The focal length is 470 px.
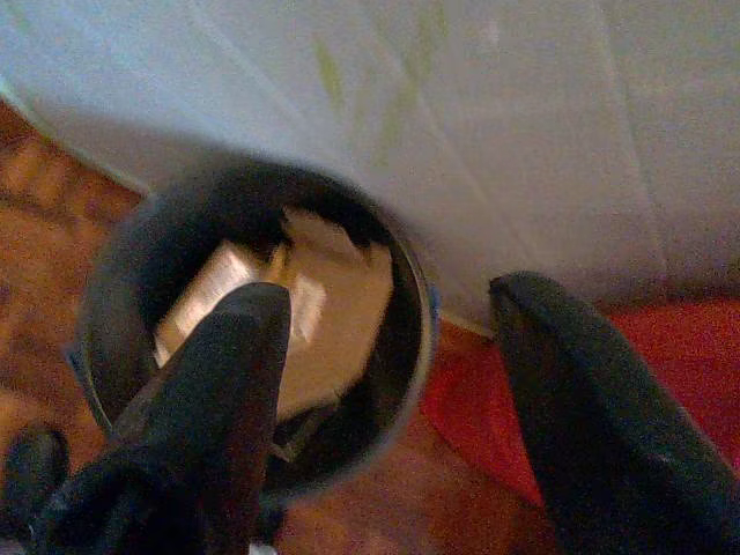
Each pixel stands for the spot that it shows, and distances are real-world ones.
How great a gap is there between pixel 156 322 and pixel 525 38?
444mm

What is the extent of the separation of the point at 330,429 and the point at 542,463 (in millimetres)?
408

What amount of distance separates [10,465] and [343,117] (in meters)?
0.616

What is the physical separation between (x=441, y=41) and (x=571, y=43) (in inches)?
2.36

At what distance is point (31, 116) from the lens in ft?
1.894

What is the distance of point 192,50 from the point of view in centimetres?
31.7

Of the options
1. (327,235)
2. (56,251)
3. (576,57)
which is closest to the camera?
(576,57)

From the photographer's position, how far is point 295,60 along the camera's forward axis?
11.19 inches

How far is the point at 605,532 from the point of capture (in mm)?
63

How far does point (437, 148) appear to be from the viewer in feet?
1.044

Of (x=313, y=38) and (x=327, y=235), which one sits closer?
(x=313, y=38)

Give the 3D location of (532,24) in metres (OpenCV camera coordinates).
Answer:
(0.069, -0.105, 0.198)

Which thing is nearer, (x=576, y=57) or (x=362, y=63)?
(x=576, y=57)

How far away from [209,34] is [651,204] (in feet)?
0.966

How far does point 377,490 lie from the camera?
65.6cm

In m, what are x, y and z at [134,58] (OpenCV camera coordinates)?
(-0.182, -0.165, 0.359)

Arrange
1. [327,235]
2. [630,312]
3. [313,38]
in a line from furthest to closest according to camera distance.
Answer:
1. [327,235]
2. [630,312]
3. [313,38]

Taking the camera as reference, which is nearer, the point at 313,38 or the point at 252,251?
the point at 313,38

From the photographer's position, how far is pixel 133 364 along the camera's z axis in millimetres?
442

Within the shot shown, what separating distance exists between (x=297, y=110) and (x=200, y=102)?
0.102 m

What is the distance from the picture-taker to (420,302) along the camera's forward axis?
1.370ft

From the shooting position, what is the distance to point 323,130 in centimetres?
35.0

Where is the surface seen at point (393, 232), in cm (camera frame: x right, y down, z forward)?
(2.1, -3.6, 42.5)
